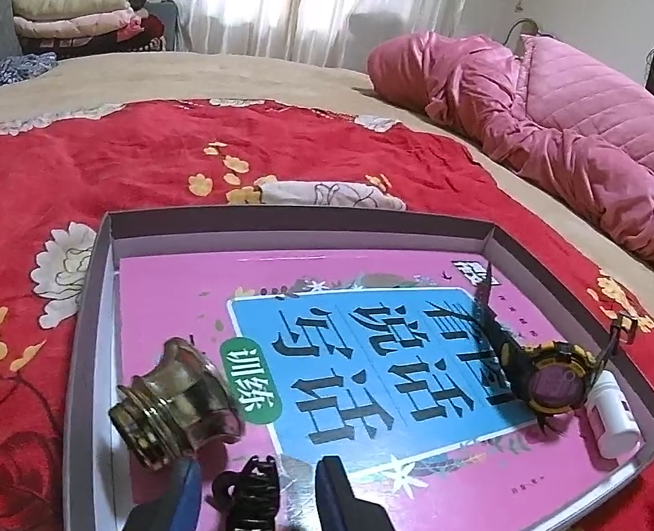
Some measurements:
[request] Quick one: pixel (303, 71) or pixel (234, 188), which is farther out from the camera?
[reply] pixel (303, 71)
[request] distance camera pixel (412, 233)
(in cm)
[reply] 31.4
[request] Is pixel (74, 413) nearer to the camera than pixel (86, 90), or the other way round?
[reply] pixel (74, 413)
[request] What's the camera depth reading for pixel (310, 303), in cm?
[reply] 23.0
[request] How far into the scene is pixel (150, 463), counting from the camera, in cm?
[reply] 10.7
